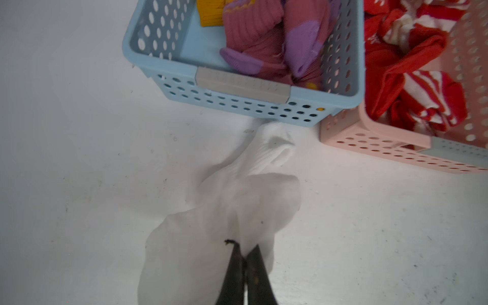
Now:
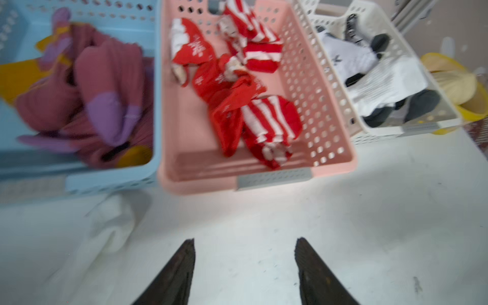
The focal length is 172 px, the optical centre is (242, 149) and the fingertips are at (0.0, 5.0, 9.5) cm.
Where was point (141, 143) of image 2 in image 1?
[312, 81]
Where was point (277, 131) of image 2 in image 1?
[446, 109]
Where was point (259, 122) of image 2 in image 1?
[426, 94]
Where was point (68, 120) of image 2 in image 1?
[251, 44]
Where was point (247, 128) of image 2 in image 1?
[409, 98]
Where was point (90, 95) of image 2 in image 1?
[296, 20]
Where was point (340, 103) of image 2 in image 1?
out of view
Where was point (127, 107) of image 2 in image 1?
[315, 42]
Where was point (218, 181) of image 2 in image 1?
[414, 134]
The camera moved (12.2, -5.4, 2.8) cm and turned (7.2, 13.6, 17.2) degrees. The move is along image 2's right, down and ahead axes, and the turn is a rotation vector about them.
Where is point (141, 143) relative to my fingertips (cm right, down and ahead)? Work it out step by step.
Same point in image 1: (312, 81)
Lens distortion: small
Without the rotation = (312, 81) rotated by (-7.2, -13.6, -17.2) degrees = (249, 97)
Parallax in x = 249 - 141 = 108 px
Pixels from centre = 249 - 242 = 7 px
Depth = (focal length * move right - pixels from centre * move ahead) / parallax = (172 * 12.2 - 7 * 2.8) / 108 = (2098.4 - 19.6) / 108 = 2078.8 / 108 = 19.2 cm
Right of the camera = (x - centre x) * depth / focal length = (141 - 242) * 19.2 / 172 = -11.3 cm
Down from the camera = (y - centre y) * depth / focal length = (143 - 149) * 19.2 / 172 = -0.7 cm
Offset = (right, down, depth) - fingertips = (-11.3, -0.7, 19.2) - (0.0, 5.0, 9.5) = (-11.3, -5.7, 9.7) cm
Between the fingers? no
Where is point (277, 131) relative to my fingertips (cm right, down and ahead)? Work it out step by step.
Same point in image 1: (446, 109)
Lens distortion: small
Without the rotation = (446, 109) rotated by (-7.2, -13.6, -17.2) degrees = (352, 96)
Parallax in x = 352 - 277 = 75 px
Pixels from centre = 352 - 242 = 110 px
Depth = (focal length * move right - pixels from centre * move ahead) / parallax = (172 * 12.2 - 110 * 2.8) / 75 = (2098.4 - 308) / 75 = 1790.4 / 75 = 23.9 cm
Right of the camera: about 4.8 cm
Down from the camera: about -2.3 cm
Offset = (right, down, depth) - fingertips = (4.8, -2.3, 23.9) - (0.0, 5.0, 9.5) = (4.8, -7.3, 14.4) cm
Between the fingers? no
